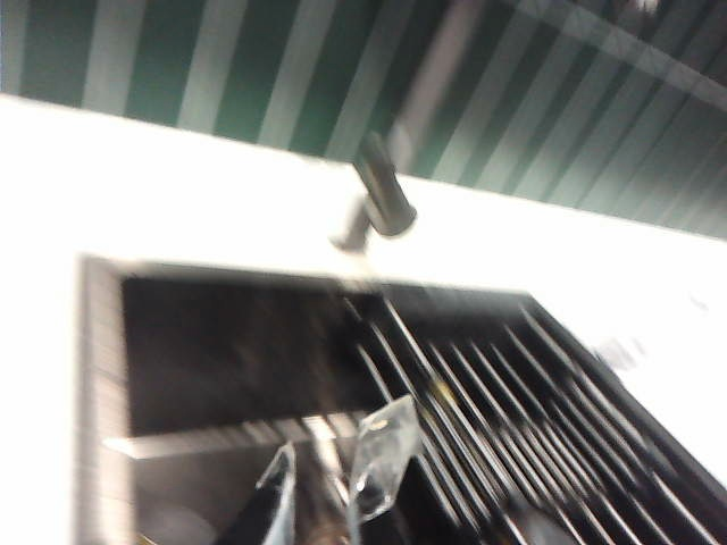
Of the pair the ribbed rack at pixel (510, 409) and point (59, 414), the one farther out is the ribbed rack at pixel (510, 409).
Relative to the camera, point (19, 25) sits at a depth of 15.1 inches.
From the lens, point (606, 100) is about 26.6 inches away.
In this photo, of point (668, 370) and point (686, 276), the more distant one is point (686, 276).
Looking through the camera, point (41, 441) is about 9.9 inches away.
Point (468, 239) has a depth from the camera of 28.2 inches.
